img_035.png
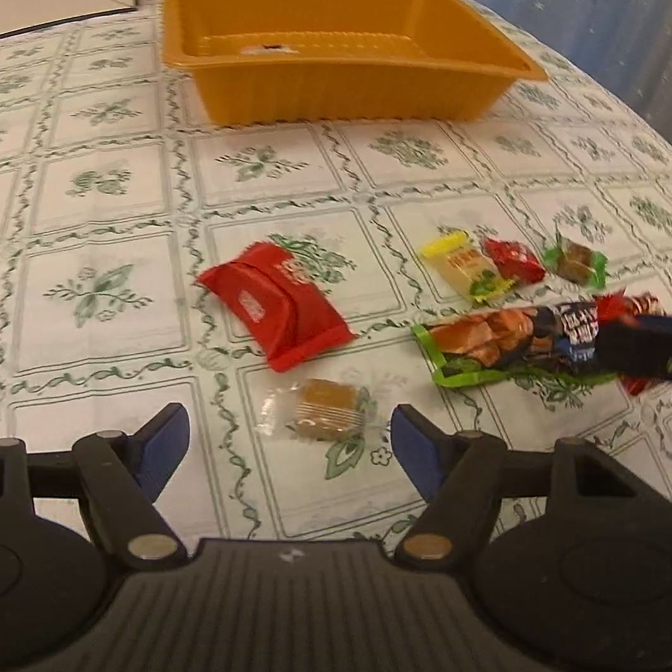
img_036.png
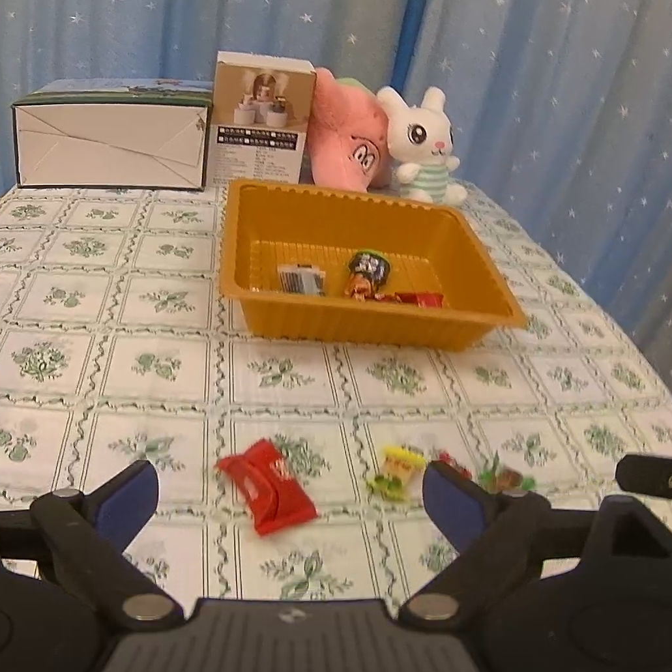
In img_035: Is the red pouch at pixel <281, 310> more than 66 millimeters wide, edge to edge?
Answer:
No.
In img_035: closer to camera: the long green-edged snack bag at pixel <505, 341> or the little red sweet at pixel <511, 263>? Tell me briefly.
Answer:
the long green-edged snack bag
